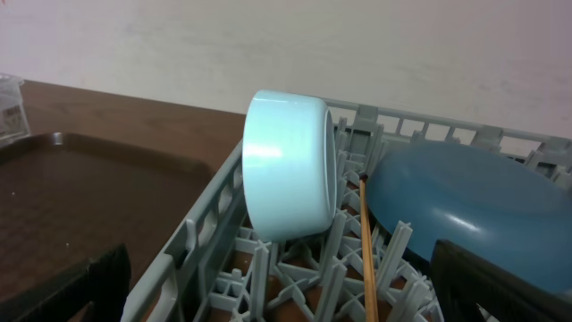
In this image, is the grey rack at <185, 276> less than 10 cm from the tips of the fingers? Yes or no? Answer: No
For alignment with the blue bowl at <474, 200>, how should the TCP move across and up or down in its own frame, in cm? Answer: 16.0 cm to the right, 6.1 cm down
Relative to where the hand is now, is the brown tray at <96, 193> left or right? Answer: Left
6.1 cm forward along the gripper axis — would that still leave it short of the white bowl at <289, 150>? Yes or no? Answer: Yes
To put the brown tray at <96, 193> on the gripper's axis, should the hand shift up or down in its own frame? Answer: Down
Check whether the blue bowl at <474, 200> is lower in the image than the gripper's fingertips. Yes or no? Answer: No
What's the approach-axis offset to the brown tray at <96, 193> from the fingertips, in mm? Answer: 233 mm
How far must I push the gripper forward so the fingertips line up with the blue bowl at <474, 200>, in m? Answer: 0.136 m
